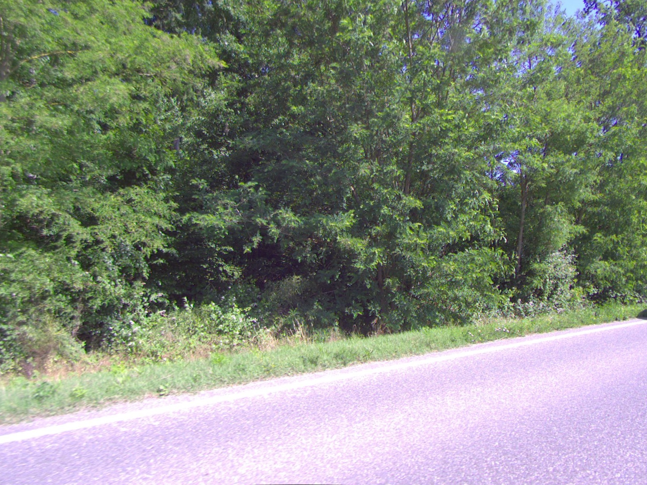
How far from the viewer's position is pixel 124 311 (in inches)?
335

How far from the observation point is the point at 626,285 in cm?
1879

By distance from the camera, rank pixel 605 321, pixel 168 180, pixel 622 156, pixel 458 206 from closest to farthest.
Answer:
1. pixel 605 321
2. pixel 458 206
3. pixel 168 180
4. pixel 622 156

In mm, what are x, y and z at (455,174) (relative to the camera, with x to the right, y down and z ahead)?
(3141, -1564, 9726)

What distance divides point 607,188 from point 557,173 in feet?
17.6

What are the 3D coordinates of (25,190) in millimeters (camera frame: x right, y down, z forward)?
(-5278, -877, 6763)

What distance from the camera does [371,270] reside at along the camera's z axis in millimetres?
10292

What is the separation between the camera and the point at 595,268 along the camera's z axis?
51.7 feet

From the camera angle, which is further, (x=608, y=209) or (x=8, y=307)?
(x=608, y=209)

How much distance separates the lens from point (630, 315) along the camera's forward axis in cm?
1020

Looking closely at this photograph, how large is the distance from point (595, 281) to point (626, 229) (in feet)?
8.01

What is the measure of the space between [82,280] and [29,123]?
9.81ft

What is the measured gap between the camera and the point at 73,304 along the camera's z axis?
9092 millimetres

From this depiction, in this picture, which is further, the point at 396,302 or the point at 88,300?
the point at 396,302

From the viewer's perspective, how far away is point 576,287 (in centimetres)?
1495

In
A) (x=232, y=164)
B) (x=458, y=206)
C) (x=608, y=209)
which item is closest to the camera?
(x=458, y=206)

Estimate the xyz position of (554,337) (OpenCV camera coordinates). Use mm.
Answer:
(3980, 1576, 7113)

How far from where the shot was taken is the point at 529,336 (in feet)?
23.5

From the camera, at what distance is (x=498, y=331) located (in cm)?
730

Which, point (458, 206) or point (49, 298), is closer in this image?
point (49, 298)

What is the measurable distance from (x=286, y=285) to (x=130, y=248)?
12.5 ft

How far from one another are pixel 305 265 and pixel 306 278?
5.75 ft

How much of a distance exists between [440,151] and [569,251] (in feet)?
32.6
